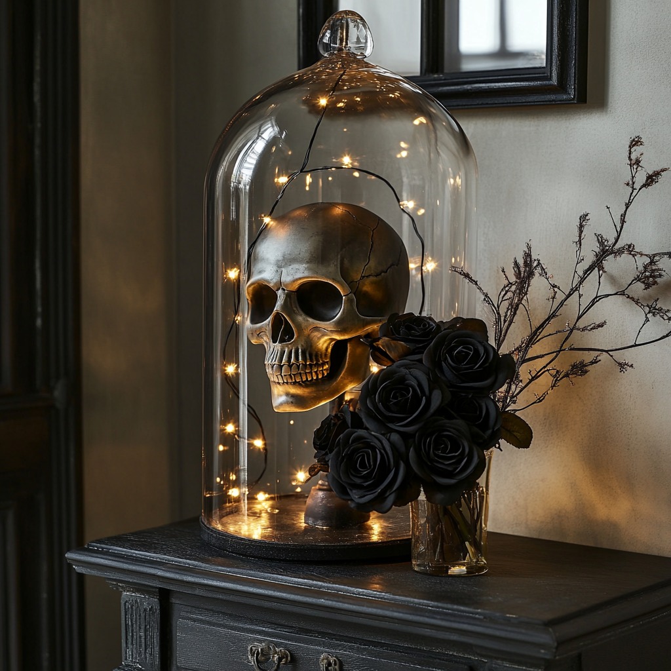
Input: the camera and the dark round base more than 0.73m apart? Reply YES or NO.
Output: YES
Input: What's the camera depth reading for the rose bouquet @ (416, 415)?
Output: 1.25m.
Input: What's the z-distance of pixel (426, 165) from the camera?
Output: Somewhere near 1.48m.
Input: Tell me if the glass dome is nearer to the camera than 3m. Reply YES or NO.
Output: YES
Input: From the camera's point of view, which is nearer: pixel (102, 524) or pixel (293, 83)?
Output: Pixel (293, 83) is nearer the lens.
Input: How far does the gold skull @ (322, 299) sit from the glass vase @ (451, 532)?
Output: Looks like 0.25m.
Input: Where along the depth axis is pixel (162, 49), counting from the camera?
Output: 1.77m or so.
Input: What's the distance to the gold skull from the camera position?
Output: The camera is 1.40m from the gold skull.
